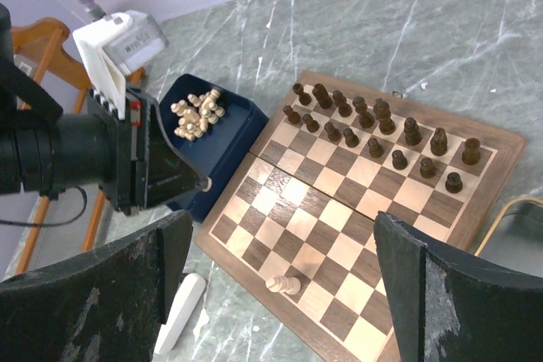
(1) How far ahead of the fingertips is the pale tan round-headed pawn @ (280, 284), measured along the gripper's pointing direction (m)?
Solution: 0.045 m
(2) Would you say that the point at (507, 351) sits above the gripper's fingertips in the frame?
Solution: no
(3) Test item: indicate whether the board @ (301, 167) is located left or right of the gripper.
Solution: right
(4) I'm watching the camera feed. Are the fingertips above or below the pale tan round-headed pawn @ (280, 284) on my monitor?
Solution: above
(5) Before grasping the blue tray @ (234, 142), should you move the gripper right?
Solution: no
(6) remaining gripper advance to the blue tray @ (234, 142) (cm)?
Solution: 23.4 cm
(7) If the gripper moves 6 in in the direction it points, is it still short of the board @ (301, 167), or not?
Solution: yes
